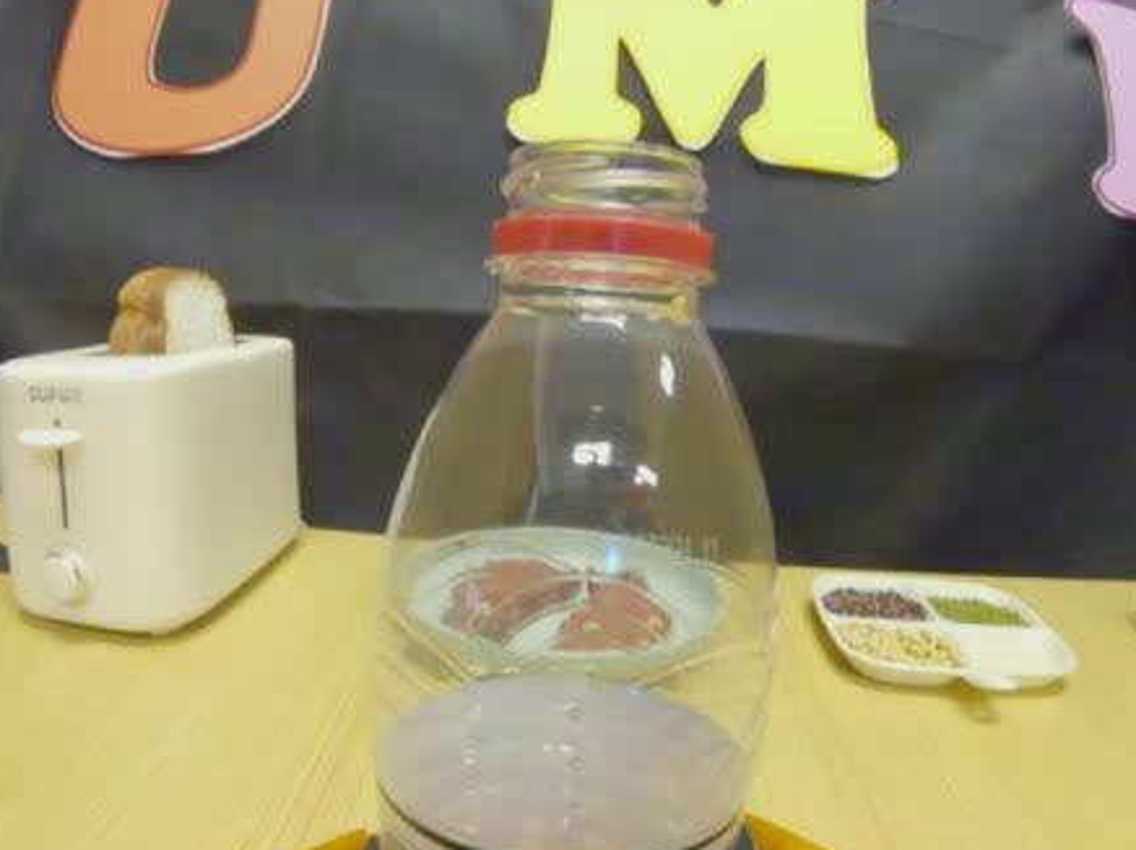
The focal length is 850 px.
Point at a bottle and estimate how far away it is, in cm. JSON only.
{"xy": [575, 638], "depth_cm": 9.9}
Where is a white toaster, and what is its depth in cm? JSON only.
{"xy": [146, 437], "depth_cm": 38.9}
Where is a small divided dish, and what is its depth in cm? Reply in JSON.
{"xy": [908, 645], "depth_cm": 45.2}
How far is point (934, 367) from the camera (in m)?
0.695
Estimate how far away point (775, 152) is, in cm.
66.2
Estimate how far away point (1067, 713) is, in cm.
38.2
